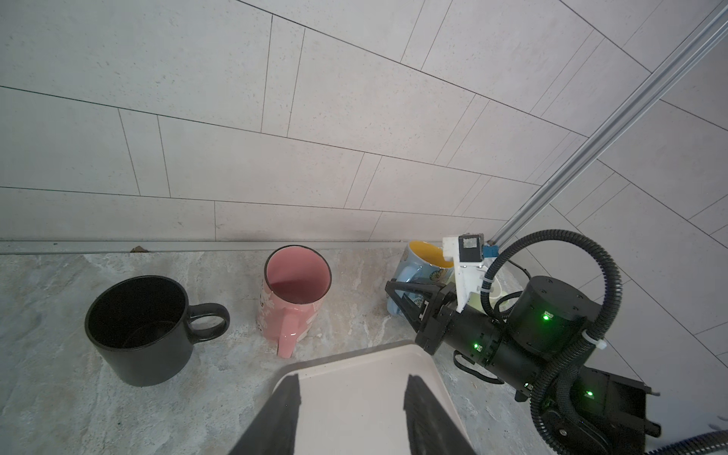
Query: Please tell me if, in the camera image, the end effector must shift up or down to be aimed at the beige tray located at (355, 413).
[A] up
[B] down
Result: B
Query: how far do the fingers have to go forward to get to the black mug located at (137, 327)
[A] 53 mm
[B] 168 mm
[C] 94 mm
[D] 30 mm
Result: B
Query: Which side of the fingers is the black mug located at (137, 327) on, and how far over?
[A] right by 262 mm
[B] left by 262 mm
Result: B
Query: My fingers vs the beige tray located at (355, 413): how far apart, left to right (mm)?
Result: right by 2 mm
Query: What forward distance along the gripper's pointing direction separates the fingertips from the beige tray located at (355, 413)?
[A] 145 mm
[B] 224 mm
Result: A
